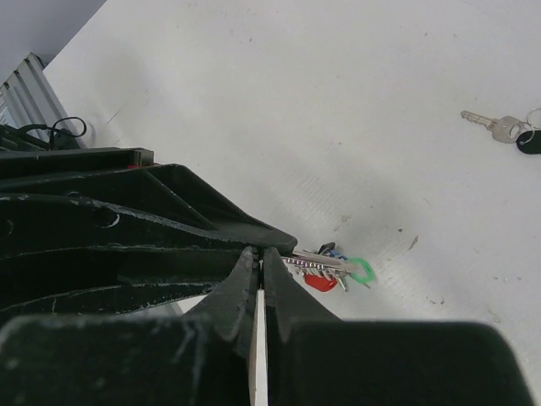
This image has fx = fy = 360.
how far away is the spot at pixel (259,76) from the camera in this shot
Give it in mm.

It's roughly 443 mm from the lens.

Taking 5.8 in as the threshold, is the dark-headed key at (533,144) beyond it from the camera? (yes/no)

yes

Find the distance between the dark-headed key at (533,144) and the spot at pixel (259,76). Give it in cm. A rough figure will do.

29 cm

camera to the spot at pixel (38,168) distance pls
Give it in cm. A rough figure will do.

Its depth is about 15 cm.

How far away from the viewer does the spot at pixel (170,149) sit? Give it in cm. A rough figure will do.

The depth is 46 cm.

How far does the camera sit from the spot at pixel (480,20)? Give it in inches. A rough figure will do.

The spot at pixel (480,20) sits about 14 in away.

